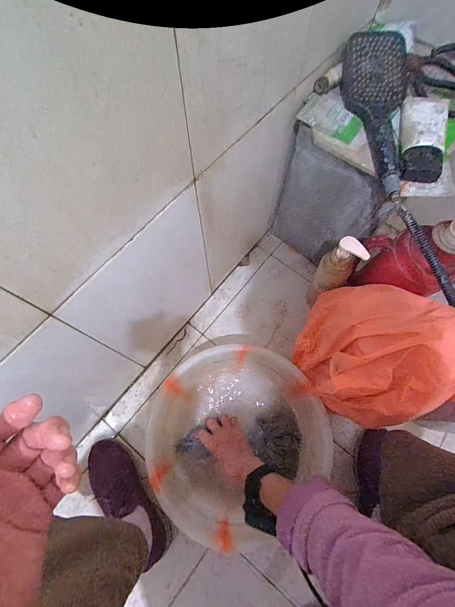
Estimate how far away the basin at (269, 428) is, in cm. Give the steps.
Edges: (238, 344), (238, 551)
Real size ≈ 42.7 cm
Apparent size = 551 - 344 = 207 px
Focal length ≈ 290 px
Distance from the camera = focal length · real size / apparent size = 290 · 42.7 / 207 = 59.8 cm
